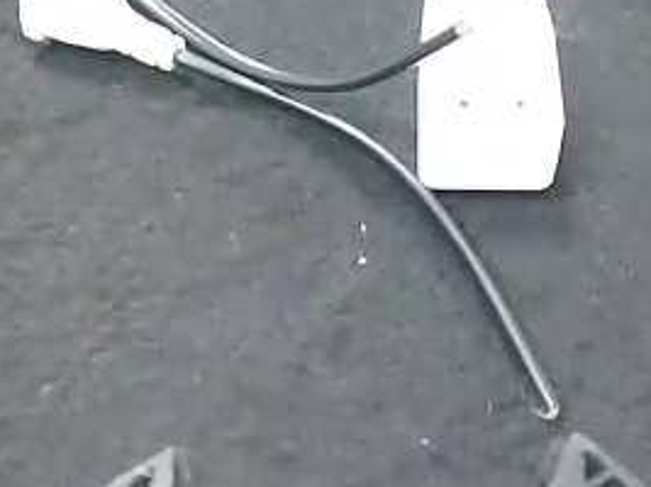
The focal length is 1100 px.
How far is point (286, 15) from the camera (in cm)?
27.7
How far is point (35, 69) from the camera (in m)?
0.27
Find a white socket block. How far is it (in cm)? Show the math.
Location: (488, 96)
Endpoints: (418, 88), (559, 88)
Apparent size = 559 - 418 = 141 px
Real size: about 3.0 cm
Depth = focal length * real size / apparent size = 1100 * 3.0 / 141 = 23.4 cm
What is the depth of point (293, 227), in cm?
24.3
